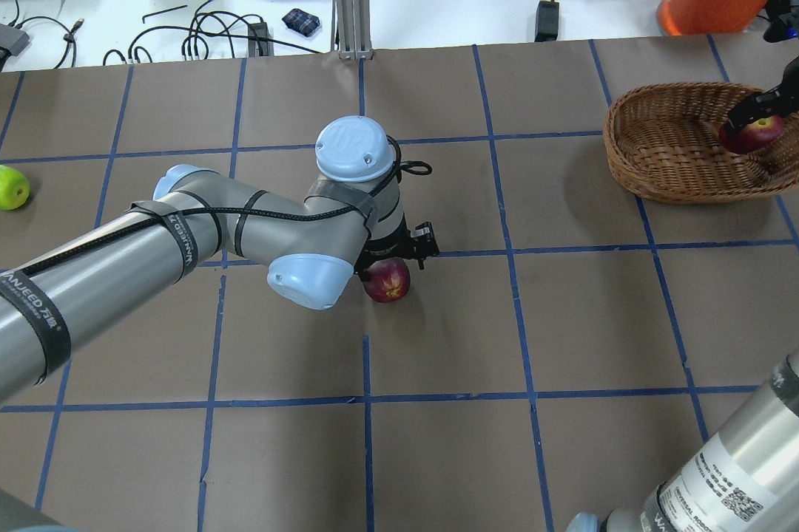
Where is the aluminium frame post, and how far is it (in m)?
(351, 29), 0.999 m
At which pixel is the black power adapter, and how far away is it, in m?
(547, 14), 1.168 m
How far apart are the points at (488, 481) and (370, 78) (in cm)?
76.7
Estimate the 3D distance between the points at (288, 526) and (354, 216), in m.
0.469
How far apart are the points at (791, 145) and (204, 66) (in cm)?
110.3
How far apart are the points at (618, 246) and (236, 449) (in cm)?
69.7
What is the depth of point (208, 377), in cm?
81.6
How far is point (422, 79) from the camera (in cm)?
103.7
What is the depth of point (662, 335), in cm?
80.3
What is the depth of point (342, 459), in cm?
75.1
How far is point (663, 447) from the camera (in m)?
0.738
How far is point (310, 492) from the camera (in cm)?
73.9
